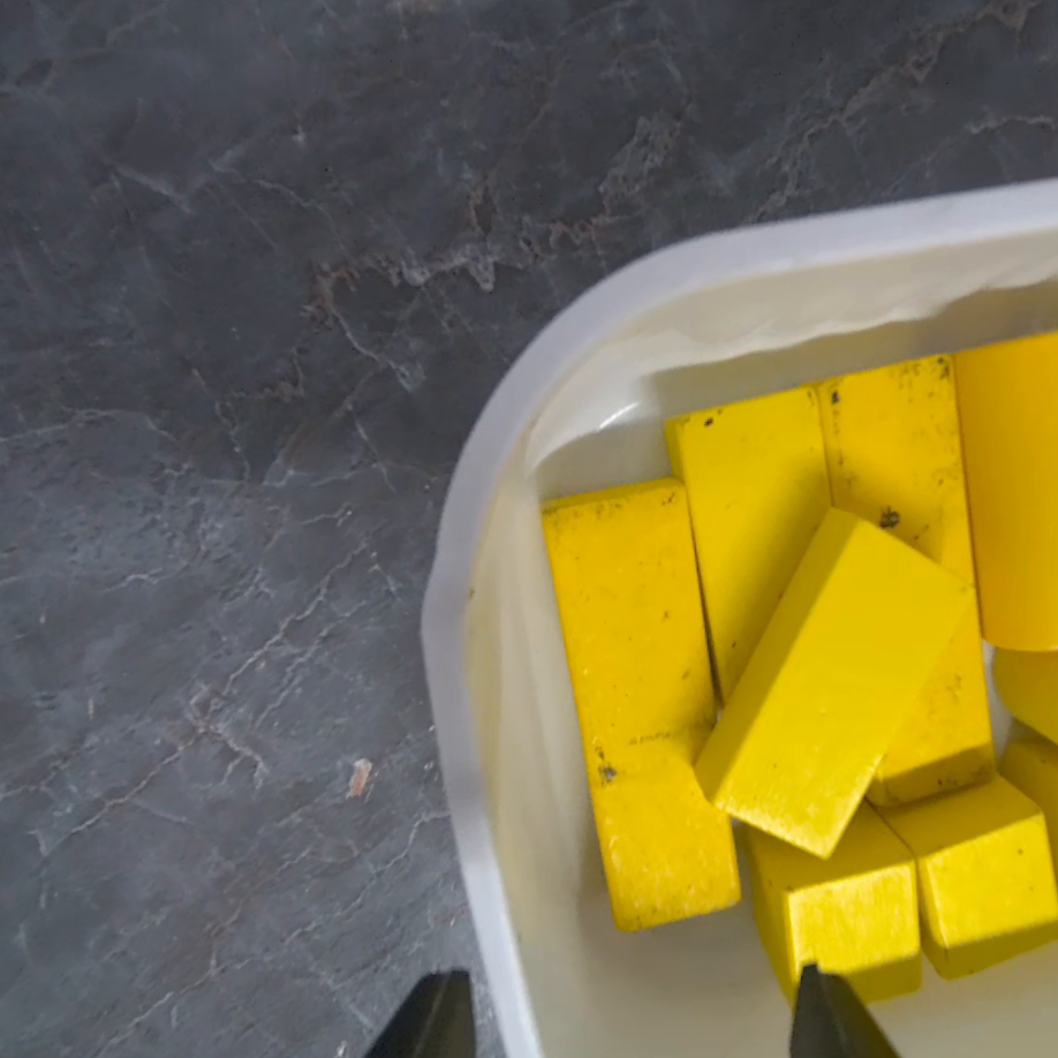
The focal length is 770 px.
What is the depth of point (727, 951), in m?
0.189
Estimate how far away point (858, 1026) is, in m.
0.083
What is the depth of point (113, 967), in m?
0.175
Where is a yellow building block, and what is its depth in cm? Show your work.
Location: (620, 539)
Opposite edges: (610, 491), (683, 916)
Apparent span = √((683 − 610)² + (916 − 491)²) = 431 px
Actual span ≈ 9.0 cm
Distance = focal length × actual span / apparent span = 770 × 9.0 / 431 = 16.1 cm
